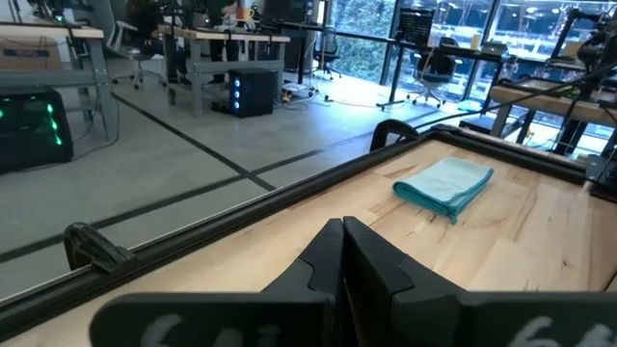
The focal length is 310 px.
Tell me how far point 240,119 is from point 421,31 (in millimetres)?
2256

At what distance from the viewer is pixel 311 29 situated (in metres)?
4.334

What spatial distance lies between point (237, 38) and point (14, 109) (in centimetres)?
194.7

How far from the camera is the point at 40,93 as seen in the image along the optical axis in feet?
6.433

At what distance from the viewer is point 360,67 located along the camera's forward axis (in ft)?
16.574

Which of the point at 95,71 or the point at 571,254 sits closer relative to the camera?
the point at 571,254

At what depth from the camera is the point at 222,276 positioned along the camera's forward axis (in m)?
0.299

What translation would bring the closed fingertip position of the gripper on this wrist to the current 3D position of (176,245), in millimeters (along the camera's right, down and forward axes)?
(-145, 49, 201)

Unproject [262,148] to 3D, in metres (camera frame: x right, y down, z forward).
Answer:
(-0.423, -0.240, 2.708)

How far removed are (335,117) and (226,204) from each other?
2304 mm

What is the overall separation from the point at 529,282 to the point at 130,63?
225.48 inches

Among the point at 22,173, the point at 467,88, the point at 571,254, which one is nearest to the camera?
the point at 571,254

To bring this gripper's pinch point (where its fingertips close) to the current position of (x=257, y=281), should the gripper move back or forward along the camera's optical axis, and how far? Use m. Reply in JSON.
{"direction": "forward", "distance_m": 0.187}

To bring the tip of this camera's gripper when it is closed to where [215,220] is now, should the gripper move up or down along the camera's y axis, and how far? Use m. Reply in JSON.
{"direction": "down", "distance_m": 0.031}

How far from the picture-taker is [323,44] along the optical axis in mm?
4916

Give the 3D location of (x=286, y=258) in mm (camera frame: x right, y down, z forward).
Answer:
(-26, 87, 330)

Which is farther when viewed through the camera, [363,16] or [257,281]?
[363,16]

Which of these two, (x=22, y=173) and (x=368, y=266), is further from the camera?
(x=22, y=173)

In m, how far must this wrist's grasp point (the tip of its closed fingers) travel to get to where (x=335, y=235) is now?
0.021

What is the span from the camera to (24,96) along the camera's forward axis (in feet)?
6.286

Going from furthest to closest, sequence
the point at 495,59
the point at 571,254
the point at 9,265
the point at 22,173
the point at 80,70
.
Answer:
the point at 495,59
the point at 80,70
the point at 22,173
the point at 9,265
the point at 571,254

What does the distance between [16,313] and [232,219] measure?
190mm

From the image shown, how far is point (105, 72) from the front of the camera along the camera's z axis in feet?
8.133

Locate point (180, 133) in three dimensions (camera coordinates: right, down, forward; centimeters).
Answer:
(-119.0, -39.3, 283.2)

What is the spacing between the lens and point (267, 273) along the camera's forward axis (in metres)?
0.308

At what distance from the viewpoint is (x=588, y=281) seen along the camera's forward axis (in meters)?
0.351

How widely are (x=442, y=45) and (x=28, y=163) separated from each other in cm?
394.4
